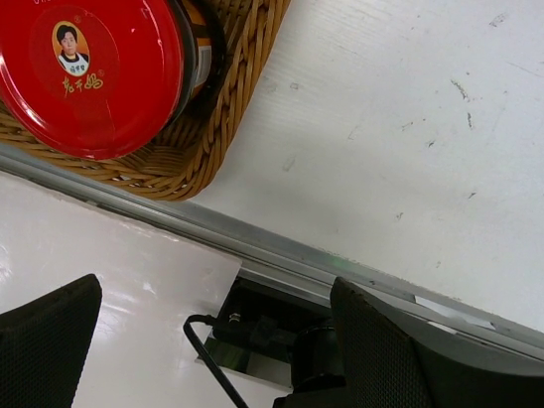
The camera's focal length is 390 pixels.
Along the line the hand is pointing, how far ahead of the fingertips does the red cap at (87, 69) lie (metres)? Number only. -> 0.038
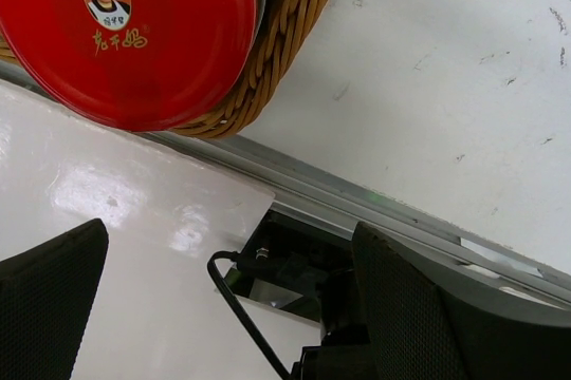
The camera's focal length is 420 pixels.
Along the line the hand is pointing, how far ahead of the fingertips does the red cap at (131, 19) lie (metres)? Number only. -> 0.009
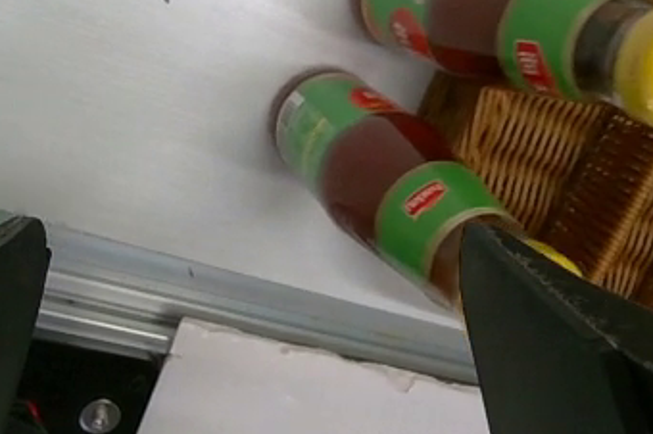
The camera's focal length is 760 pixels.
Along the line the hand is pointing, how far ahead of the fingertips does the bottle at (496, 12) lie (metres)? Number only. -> 0.106
